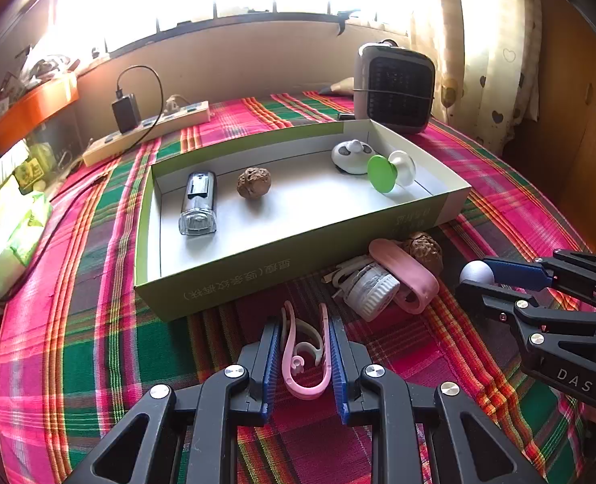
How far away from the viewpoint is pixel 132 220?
0.193 m

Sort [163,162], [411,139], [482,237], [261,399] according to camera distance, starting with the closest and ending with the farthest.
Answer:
[261,399] < [482,237] < [163,162] < [411,139]

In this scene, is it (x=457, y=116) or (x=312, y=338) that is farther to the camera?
(x=457, y=116)

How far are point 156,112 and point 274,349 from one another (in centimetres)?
61.7

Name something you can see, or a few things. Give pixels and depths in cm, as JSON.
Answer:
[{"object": "box", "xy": [238, 277], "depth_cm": 12.2}, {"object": "pink clip", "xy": [305, 392], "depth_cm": 9.1}]

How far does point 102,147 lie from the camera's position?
31.1cm

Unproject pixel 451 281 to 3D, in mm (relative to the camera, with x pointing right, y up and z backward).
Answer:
(104, -25, -144)

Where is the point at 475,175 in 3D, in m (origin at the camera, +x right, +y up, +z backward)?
(0.227, 0.090, -0.251)

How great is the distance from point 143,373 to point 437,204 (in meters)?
0.215

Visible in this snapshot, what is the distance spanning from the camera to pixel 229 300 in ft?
0.436

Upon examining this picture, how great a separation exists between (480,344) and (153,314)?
0.202 meters

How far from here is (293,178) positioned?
0.222 meters

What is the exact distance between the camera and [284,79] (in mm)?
526

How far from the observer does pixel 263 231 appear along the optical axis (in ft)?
0.572

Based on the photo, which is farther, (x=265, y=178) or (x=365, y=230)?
(x=265, y=178)

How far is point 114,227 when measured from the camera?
0.618ft

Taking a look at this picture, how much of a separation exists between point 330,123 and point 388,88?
0.122 meters

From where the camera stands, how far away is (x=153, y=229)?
16.1 cm
